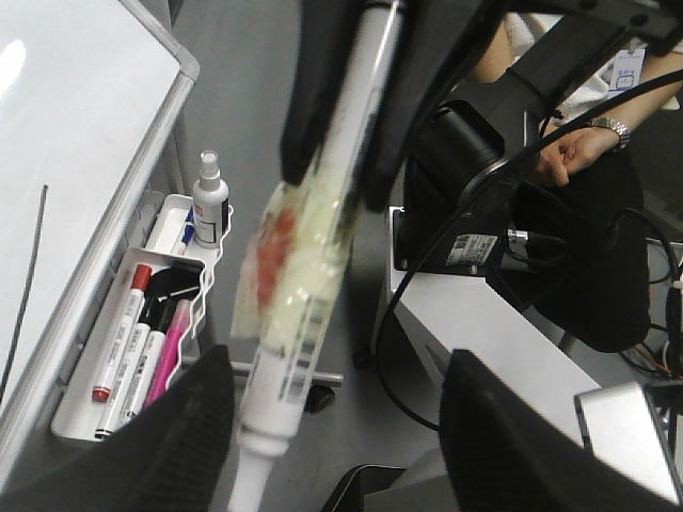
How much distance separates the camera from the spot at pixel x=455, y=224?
18.9 inches
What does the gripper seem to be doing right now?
It seems to be holding up a white tube-like object near a whiteboard with a tray of pens.
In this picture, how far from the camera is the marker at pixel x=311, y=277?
4.7 inches
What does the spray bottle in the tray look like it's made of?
White plastic
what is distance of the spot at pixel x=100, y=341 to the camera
19.6 inches
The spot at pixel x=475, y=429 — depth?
3.7 inches
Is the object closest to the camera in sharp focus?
No, it looks soft and blurry compared with the background.
